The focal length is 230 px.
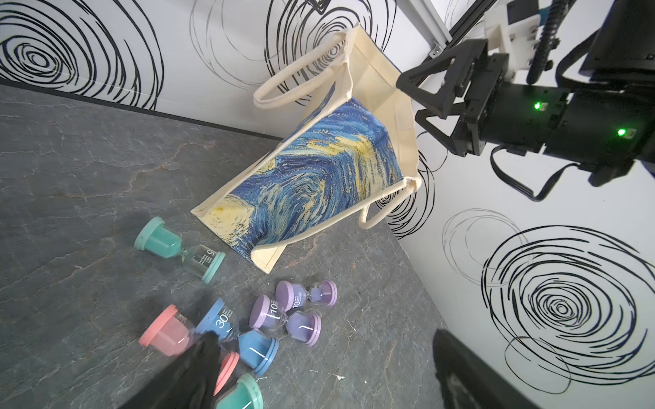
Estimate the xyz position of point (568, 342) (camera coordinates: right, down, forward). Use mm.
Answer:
(554, 289, 520)

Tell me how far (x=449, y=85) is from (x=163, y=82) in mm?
492

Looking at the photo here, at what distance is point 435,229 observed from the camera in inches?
28.01

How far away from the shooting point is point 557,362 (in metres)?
0.534

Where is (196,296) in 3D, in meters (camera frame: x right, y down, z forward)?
(-0.176, 0.115, 0.312)

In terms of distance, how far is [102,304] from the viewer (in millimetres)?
252

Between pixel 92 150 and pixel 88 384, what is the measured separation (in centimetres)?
28.5

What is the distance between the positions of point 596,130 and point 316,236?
1.402 feet

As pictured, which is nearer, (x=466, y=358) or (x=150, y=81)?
(x=466, y=358)

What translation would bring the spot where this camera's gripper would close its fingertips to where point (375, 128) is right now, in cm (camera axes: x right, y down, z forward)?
(5.5, -13.3, 16.1)

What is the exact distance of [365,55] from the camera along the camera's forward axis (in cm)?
46.2

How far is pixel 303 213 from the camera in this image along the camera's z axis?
0.332 m

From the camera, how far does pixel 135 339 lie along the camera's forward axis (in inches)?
9.99

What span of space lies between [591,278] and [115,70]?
100.5cm

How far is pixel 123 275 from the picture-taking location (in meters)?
0.277

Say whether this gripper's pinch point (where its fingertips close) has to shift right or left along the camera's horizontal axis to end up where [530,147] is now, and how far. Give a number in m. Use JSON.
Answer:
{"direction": "right", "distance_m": 0.198}

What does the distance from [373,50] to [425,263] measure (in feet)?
1.924

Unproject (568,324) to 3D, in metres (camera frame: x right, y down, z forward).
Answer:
(0.553, 0.250, 0.519)

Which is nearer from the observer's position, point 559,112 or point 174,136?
point 559,112

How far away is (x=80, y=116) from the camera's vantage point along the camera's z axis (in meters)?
0.347

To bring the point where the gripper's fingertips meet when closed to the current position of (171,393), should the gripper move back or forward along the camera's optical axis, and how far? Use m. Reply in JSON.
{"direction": "back", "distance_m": 0.030}

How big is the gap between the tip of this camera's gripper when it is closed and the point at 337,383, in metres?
0.344

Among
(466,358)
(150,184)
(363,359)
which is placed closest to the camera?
(466,358)

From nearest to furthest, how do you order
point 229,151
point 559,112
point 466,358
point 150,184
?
point 466,358, point 559,112, point 150,184, point 229,151

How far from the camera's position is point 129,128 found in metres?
0.384

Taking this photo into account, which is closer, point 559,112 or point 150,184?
point 559,112

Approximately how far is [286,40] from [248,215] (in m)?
0.356
